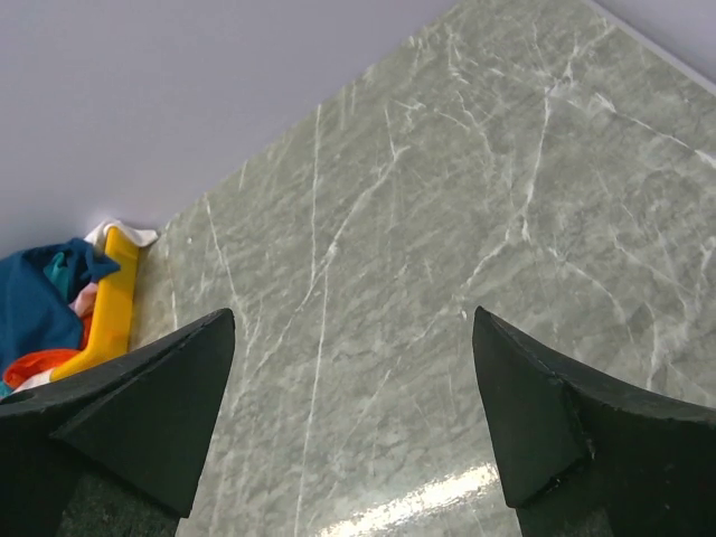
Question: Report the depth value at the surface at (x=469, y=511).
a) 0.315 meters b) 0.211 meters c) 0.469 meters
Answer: a

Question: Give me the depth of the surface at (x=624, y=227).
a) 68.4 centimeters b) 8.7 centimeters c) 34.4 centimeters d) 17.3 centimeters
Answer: c

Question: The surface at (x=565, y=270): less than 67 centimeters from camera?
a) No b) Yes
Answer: b

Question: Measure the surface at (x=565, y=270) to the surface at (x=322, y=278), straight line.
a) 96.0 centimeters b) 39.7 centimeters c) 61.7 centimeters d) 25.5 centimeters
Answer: d

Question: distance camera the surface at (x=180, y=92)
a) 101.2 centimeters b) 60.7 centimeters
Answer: b

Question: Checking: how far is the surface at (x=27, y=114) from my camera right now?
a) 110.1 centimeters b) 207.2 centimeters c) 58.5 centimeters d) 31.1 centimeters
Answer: c

